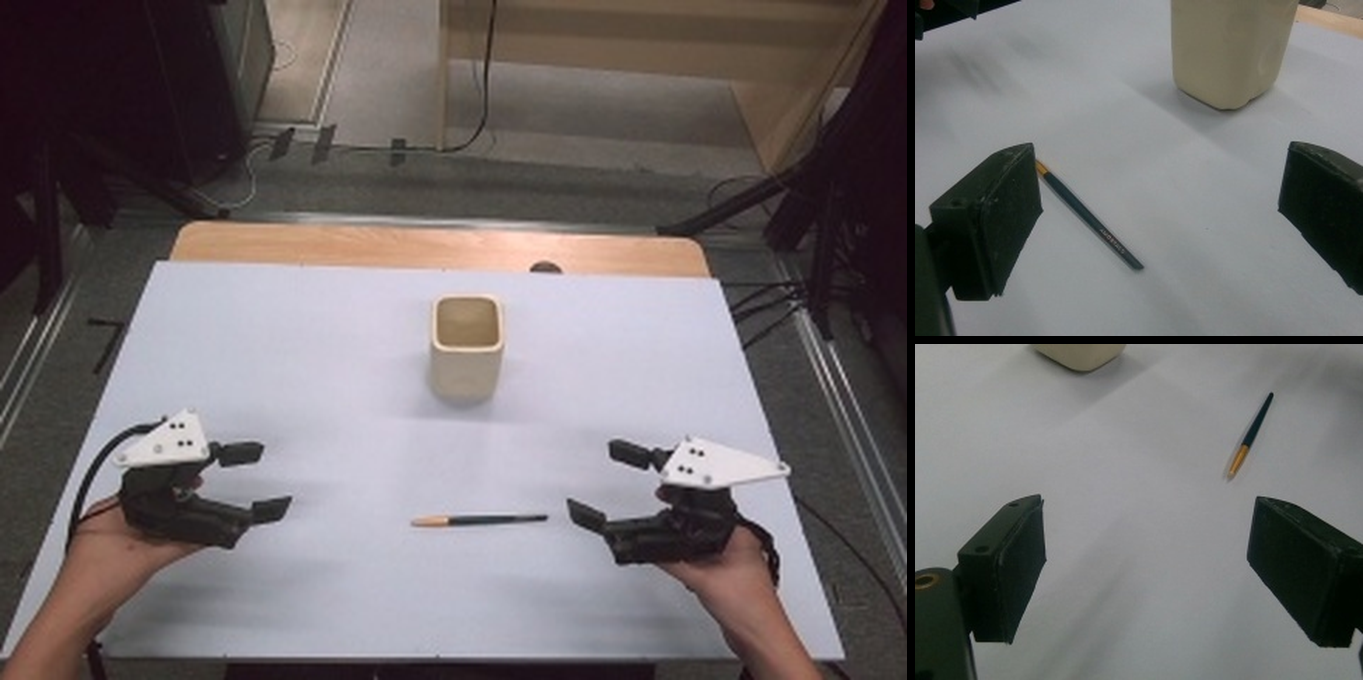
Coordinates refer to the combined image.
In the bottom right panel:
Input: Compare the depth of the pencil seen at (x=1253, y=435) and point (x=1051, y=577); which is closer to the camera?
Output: Point (x=1051, y=577).
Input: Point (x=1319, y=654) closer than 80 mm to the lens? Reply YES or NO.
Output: NO.
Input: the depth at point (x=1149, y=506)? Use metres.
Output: 0.211 m.
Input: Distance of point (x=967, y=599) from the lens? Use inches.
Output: 2.7 in.
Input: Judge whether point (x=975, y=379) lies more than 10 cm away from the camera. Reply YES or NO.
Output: YES.
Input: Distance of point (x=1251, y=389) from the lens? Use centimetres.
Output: 32.9 cm.
